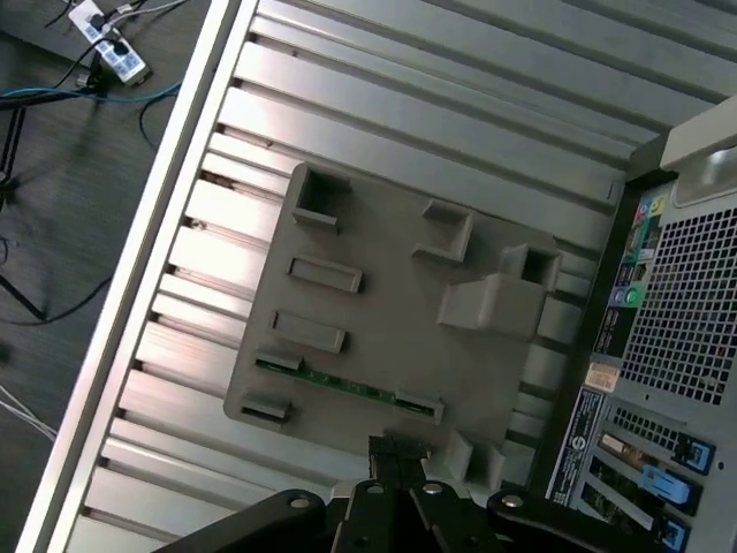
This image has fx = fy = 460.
Q1. Estimate depth: the grey fixture plate located at (x=380, y=312). Use a full sentence.
A1. The grey fixture plate located at (x=380, y=312) appears at a camera distance of 355 mm.

Q2. Which of pixel (x=719, y=476) or pixel (x=402, y=245) is the shorter distance from the camera? Use a full sentence.
A2. Weighing pixel (x=719, y=476) against pixel (x=402, y=245) for camera distance, the nearer is pixel (x=719, y=476).

Q3. Estimate depth: pixel (x=23, y=468). Use a full sentence.
A3. The camera sees pixel (x=23, y=468) at a depth of 1169 mm.

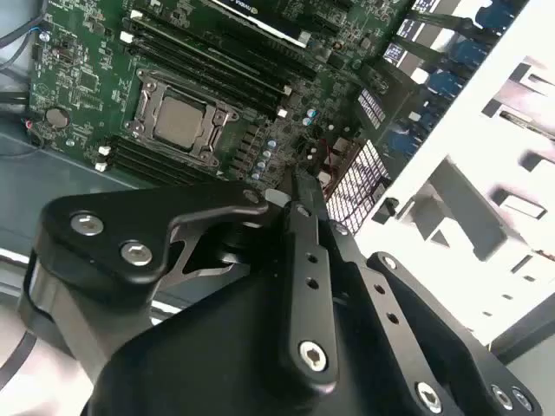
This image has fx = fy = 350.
Q4. Estimate depth: the motherboard located at (x=87, y=78). Use a full sentence.
A4. The motherboard located at (x=87, y=78) appears at a camera distance of 325 mm.

Q5. Which of pixel (x=149, y=146) or pixel (x=330, y=243) is the shorter distance from the camera? Use a full sentence.
A5. Weighing pixel (x=149, y=146) against pixel (x=330, y=243) for camera distance, the nearer is pixel (x=330, y=243).

Q6. Estimate depth: pixel (x=198, y=55). Use a full sentence.
A6. The camera sees pixel (x=198, y=55) at a depth of 307 mm.

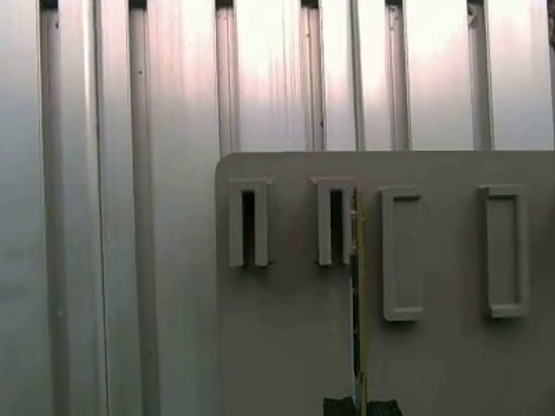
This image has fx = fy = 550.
Q7. Estimate depth: the table located at (x=24, y=221). Use a full sentence.
A7. The table located at (x=24, y=221) appears at a camera distance of 256 mm.

Q8. Estimate depth: pixel (x=123, y=31). Use a full sentence.
A8. The camera sees pixel (x=123, y=31) at a depth of 258 mm.

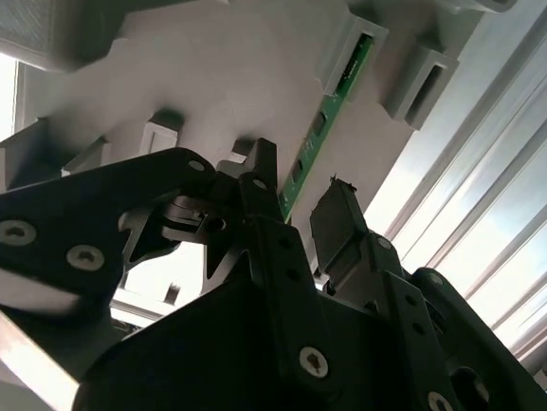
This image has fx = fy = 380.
Q9. Estimate depth: the ram located at (x=328, y=102). Use a full sentence.
A9. The ram located at (x=328, y=102) appears at a camera distance of 189 mm.

Q10. Estimate depth: pixel (x=106, y=114). Use a full sentence.
A10. The camera sees pixel (x=106, y=114) at a depth of 206 mm.

